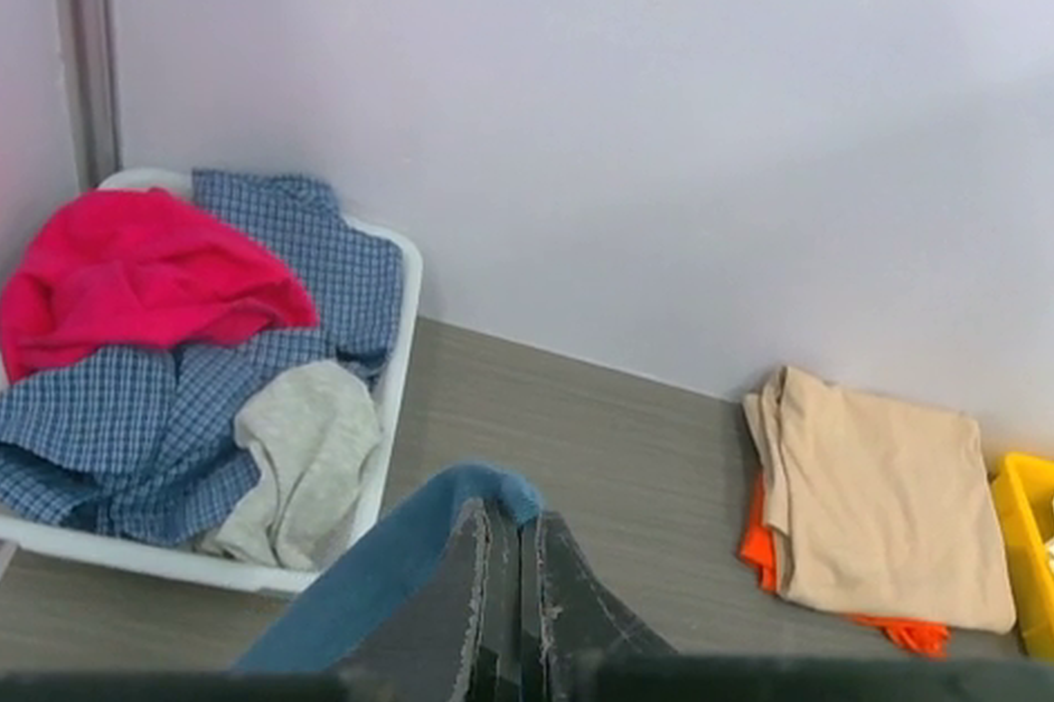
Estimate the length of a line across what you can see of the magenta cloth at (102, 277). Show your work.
Physical size ≈ 17.6 cm
Opposite edges: (1, 294), (270, 250)
Apparent size = √((270 − 1)² + (294 − 250)²) = 273 px
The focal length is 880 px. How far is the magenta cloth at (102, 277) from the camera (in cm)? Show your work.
Depth = focal length × physical size ÷ apparent size = 880 × 17.6 ÷ 273 = 56.7 cm
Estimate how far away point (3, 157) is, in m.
0.588
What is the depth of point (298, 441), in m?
0.578
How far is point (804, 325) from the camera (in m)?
0.826
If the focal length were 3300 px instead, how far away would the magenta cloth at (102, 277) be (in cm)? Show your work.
Depth = focal length × physical size ÷ apparent size = 3300 × 17.6 ÷ 273 = 212.7 cm
